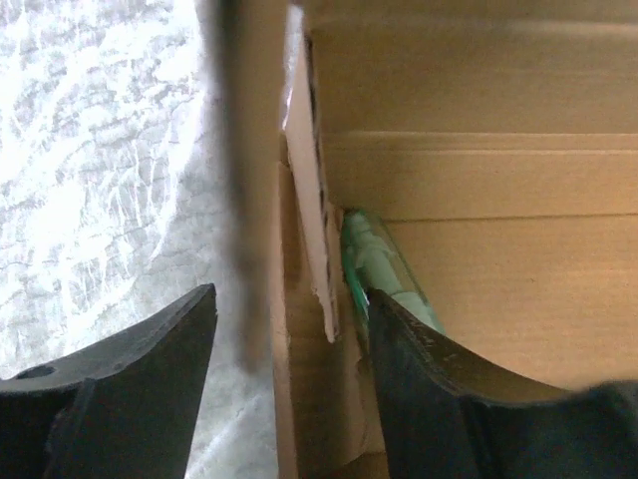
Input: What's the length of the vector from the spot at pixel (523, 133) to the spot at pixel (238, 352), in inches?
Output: That's roughly 5 inches.
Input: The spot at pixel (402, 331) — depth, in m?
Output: Somewhere near 0.10 meters.
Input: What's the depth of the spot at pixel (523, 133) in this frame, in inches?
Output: Its depth is about 5 inches.
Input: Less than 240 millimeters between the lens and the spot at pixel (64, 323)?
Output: Yes
